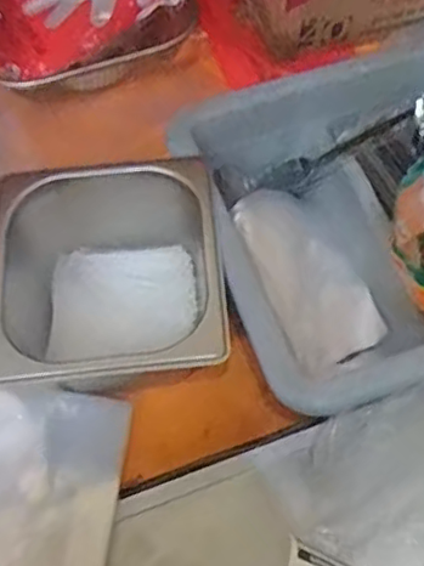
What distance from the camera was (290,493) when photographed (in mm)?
493

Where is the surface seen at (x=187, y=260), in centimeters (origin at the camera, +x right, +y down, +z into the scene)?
(-1.9, -1.8, 59.9)

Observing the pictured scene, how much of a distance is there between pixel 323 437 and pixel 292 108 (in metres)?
0.28

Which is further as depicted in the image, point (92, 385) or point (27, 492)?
point (92, 385)

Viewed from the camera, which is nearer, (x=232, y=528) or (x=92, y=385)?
(x=232, y=528)

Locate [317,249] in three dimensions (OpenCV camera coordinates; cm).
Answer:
(8.7, -2.7, 59.1)

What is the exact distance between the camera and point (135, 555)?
0.48m

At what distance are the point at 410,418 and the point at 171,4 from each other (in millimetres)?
439

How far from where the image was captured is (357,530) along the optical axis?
1.557ft

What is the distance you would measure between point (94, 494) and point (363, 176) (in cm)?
31.8

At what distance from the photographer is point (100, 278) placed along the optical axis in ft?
1.95

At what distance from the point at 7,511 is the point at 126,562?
8.5 centimetres

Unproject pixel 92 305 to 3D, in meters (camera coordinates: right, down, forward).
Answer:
(-0.094, 0.018, 0.585)

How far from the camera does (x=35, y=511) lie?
489 millimetres

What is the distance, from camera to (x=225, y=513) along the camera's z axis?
49.5 centimetres

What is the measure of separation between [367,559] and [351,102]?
37.4 centimetres

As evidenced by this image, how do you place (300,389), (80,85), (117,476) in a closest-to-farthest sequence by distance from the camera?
(300,389) → (117,476) → (80,85)

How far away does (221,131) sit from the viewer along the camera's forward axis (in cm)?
60.3

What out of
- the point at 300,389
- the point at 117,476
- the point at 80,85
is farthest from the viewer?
the point at 80,85

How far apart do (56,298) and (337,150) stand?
0.26 metres

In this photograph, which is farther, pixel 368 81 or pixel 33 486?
pixel 368 81

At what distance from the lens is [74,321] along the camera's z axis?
1.893 feet

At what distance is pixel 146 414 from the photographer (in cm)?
54.7
